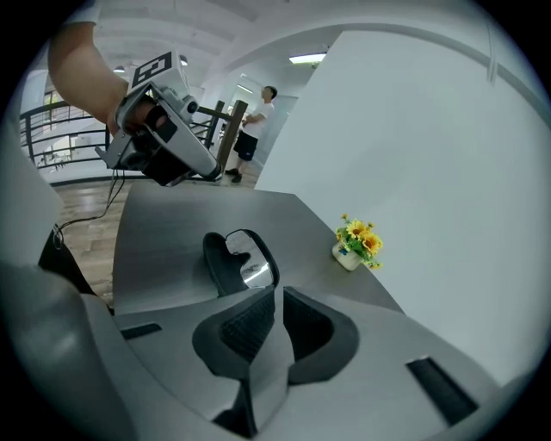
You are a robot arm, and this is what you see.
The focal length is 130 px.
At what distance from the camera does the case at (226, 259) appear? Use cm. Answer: I'd estimate 25.1 cm.
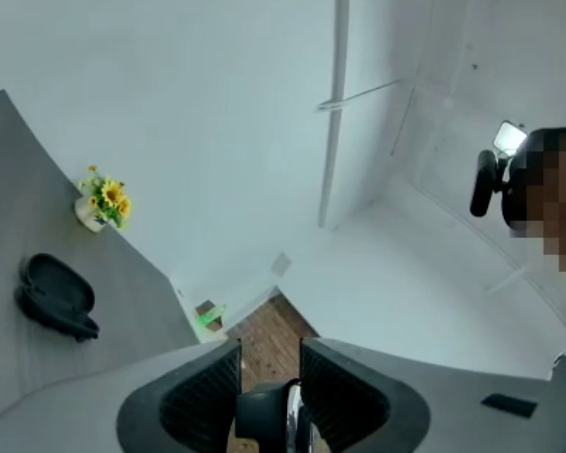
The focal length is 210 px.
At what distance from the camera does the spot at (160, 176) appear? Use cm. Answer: I'd estimate 80.9 cm.
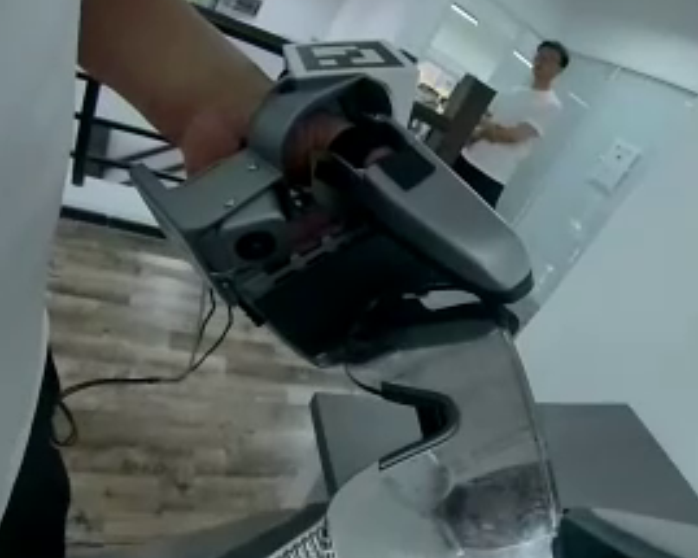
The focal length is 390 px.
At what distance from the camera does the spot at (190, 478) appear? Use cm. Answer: I'd estimate 102.1 cm.
